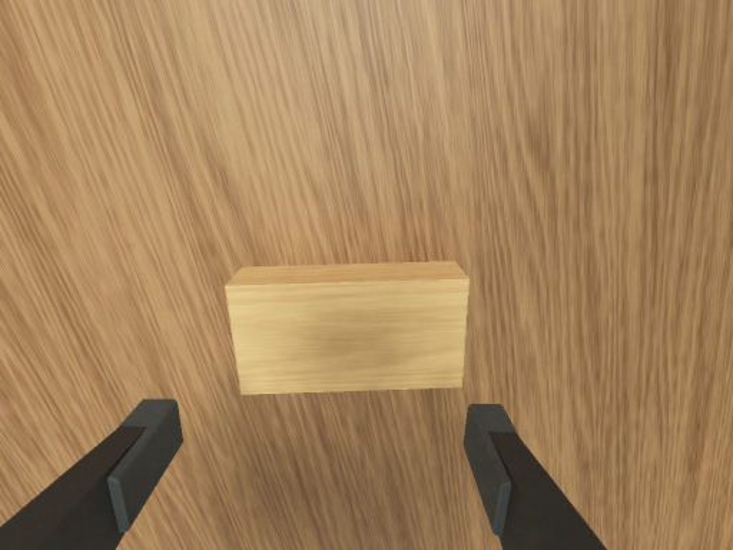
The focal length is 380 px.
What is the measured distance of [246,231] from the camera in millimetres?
195

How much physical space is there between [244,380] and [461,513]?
184 mm

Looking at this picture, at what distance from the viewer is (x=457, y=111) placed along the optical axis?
7.07 inches

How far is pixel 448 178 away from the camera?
0.19 meters

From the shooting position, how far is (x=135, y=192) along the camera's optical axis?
0.19m

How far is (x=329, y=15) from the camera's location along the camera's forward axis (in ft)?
0.54

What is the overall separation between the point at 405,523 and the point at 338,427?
0.09m

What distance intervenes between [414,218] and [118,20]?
157 mm

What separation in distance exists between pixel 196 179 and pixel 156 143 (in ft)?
0.08

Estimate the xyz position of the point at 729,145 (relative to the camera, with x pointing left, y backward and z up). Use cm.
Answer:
(-17.8, -18.8, 6.4)

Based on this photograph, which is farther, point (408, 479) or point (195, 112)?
point (408, 479)

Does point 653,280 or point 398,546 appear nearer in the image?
point 653,280

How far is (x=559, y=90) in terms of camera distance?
17.8 cm

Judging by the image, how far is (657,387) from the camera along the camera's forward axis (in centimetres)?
23.3

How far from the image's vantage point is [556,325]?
217 mm

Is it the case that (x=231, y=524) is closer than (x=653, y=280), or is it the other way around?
(x=653, y=280)

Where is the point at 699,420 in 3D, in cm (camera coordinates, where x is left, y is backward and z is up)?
(-21.1, -24.2, -9.2)
